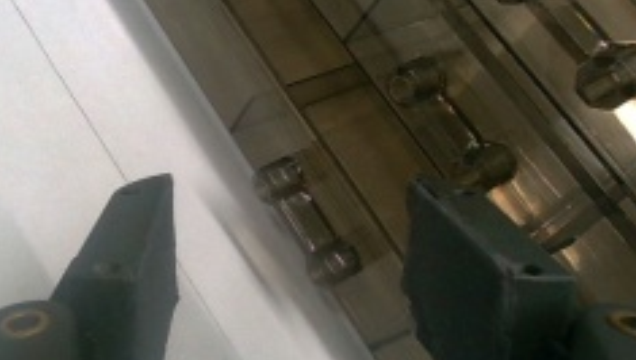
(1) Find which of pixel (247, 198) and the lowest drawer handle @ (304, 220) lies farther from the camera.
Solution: pixel (247, 198)
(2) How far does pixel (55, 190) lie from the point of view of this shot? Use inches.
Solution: 5.6 in
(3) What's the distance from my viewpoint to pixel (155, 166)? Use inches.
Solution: 6.3 in
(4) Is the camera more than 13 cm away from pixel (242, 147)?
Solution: yes
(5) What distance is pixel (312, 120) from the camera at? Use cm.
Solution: 14.8 cm
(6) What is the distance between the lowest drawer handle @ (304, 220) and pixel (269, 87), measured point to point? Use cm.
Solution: 3.9 cm
